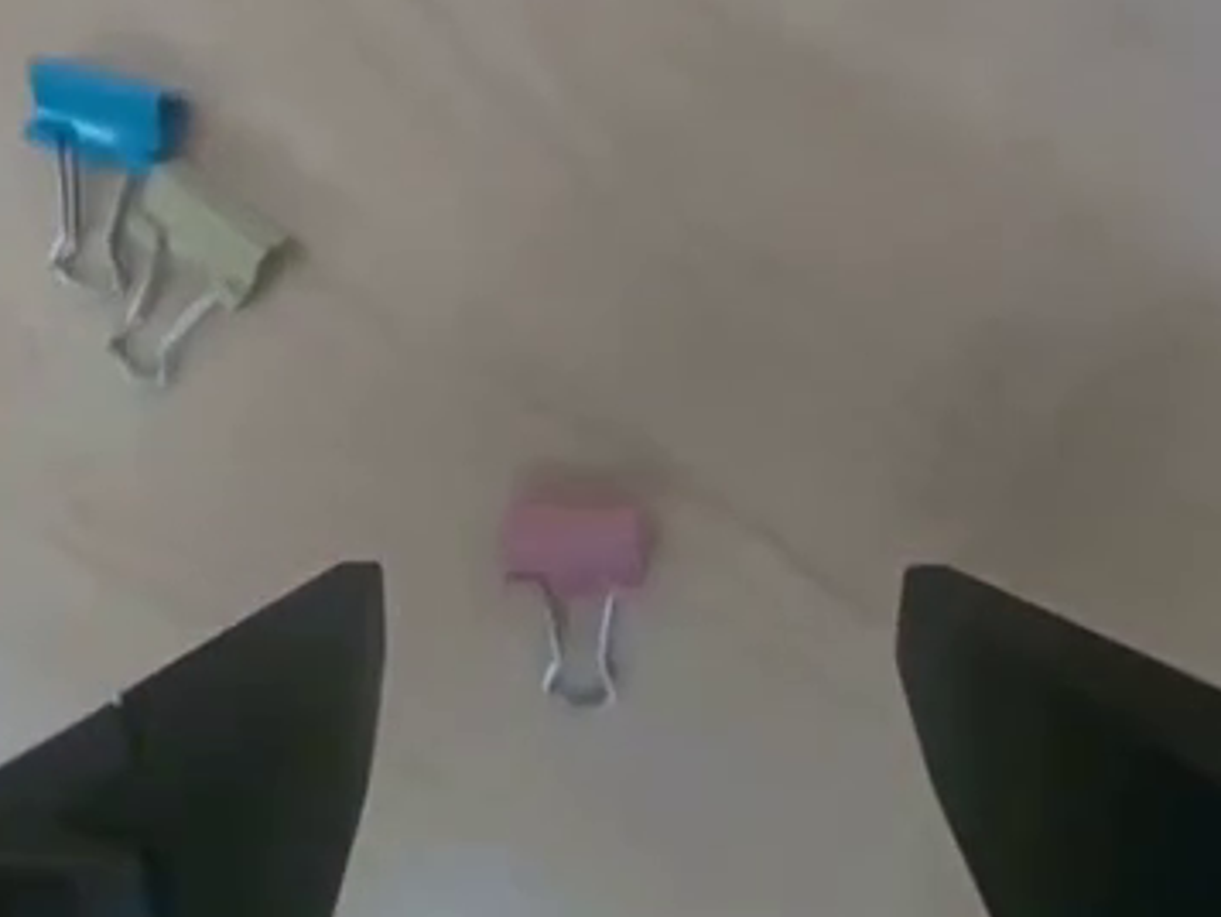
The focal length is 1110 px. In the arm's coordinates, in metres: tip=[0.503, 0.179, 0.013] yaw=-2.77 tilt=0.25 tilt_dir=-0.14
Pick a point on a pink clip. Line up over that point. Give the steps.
Pink clip: at (572, 549)
Spot straight below the gripper: (682, 559)
Error right in the picture ~ -0.012 m
Error up in the picture ~ 0.000 m
Picture right, in the arm's axes = (cos(yaw), sin(yaw)) = (cos(-2.77), sin(-2.77)) = (-0.932, -0.363)
Picture up, in the arm's axes = (-sin(yaw), cos(yaw)) = (0.363, -0.932)
Move = error right * picture right + error up * picture up = -0.012 * (-0.932, -0.363) + 0.000 * (0.363, -0.932) = (0.011, 0.004) m
Target = tip + move = (0.503, 0.179) + (0.011, 0.004) = (0.514, 0.183) m
Length of the move = sqrt(0.011**2 + 0.004**2) = 0.012 m
Already lined up (within 0.02 m)? 0.012 < 0.02, so yes
